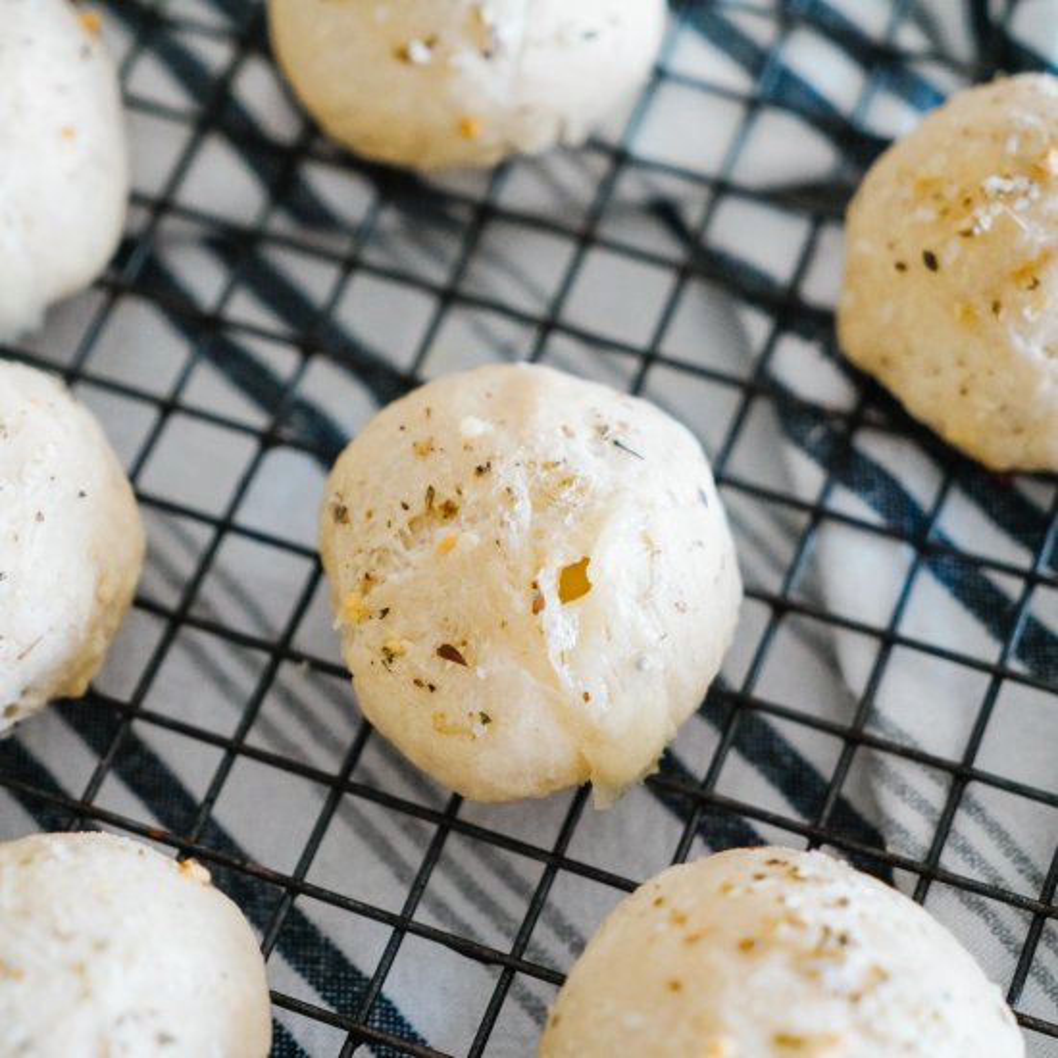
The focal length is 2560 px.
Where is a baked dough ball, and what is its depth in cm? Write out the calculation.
Position in the image: (529, 581)
Endpoints: (456, 377), (606, 801)
Apparent span = √((606 - 456)² + (801 - 377)²) = 450 px
True span ≈ 5.9 cm
Distance = focal length · true span / apparent span = 2560 · 5.9 / 450 = 33.6 cm
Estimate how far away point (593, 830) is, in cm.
35.6
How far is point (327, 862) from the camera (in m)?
0.36
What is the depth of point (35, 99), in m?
0.37
